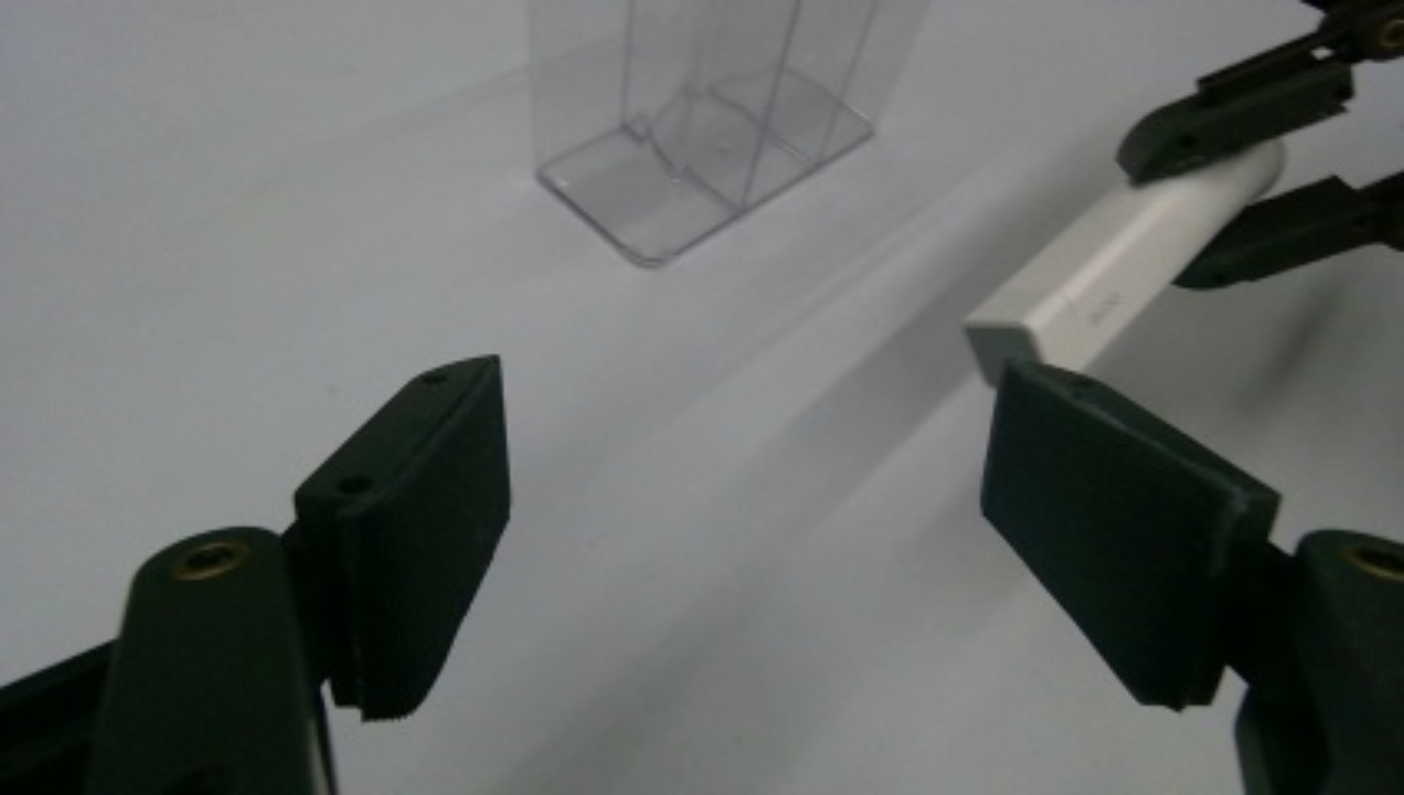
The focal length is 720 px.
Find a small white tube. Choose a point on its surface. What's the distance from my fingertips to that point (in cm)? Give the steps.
Where the fingertips would meet: pixel (763, 445), depth: about 11.4 cm
Small white tube: pixel (1061, 309), depth: about 14.4 cm
Ahead = object depth - fingertip depth = 14.4 - 11.4 = 3.0 cm
Right of the fingertips: about 6.3 cm
Down from the fingertips: about -2.5 cm
Straight-line distance = sqrt(ahead^2 + right^2 + down^2) = sqrt(3.0^2 + 6.3^2 + (-2.5)^2) = 7.4 cm
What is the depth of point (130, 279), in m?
0.19
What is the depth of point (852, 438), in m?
0.20
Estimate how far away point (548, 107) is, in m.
0.22
